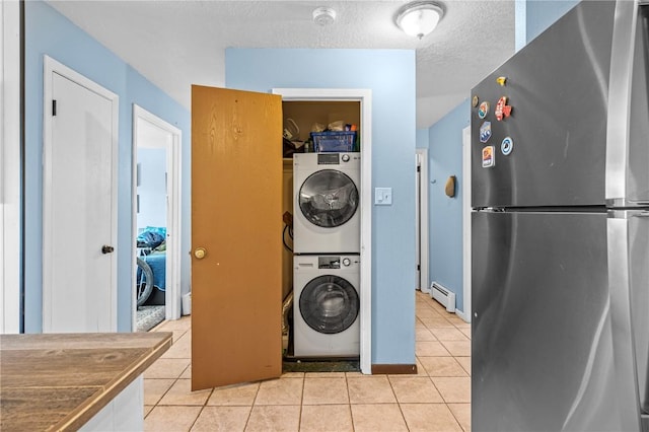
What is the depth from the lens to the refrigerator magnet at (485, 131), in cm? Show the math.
Opposite edges: (485, 121), (485, 142)
Real span across the line of sight: about 7.1 cm
Apparent span = 142 - 121 = 21 px
Focal length: about 320 px
Distance from the camera = focal length * real span / apparent span = 320 * 7.1 / 21 = 108.2 cm
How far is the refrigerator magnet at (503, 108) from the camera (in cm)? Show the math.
Opposite edges: (502, 96), (502, 120)
Real span across the line of sight: about 7.1 cm
Apparent span = 120 - 96 = 24 px
Distance from the camera = focal length * real span / apparent span = 320 * 7.1 / 24 = 94.7 cm
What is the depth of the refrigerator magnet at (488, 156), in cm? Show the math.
Opposite edges: (488, 145), (488, 167)
Real span across the line of sight: about 7.0 cm
Apparent span = 167 - 145 = 22 px
Distance from the camera = focal length * real span / apparent span = 320 * 7.0 / 22 = 101.8 cm
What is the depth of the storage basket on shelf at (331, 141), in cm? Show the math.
Opposite edges: (312, 141), (356, 141)
Real span across the line of sight: about 38.4 cm
Apparent span = 356 - 312 = 44 px
Distance from the camera = focal length * real span / apparent span = 320 * 38.4 / 44 = 279.3 cm
